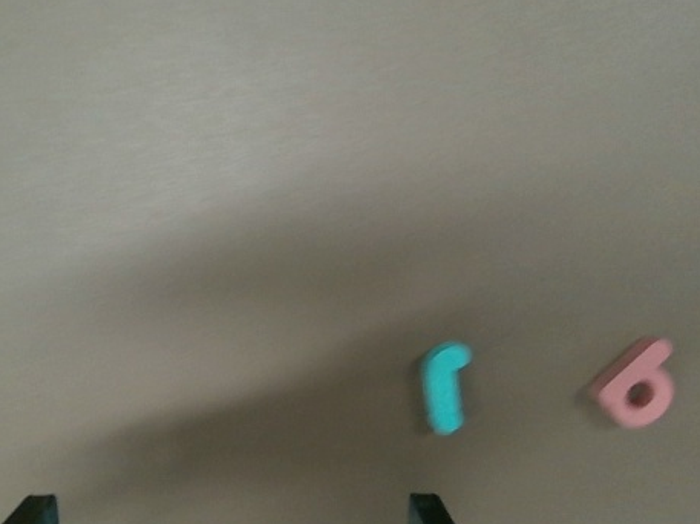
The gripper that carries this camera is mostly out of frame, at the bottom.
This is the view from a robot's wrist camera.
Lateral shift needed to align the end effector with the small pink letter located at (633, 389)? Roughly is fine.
152 millimetres to the right
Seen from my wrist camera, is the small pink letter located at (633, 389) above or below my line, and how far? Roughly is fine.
14 millimetres up
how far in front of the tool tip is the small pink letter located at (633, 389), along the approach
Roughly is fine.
69 millimetres
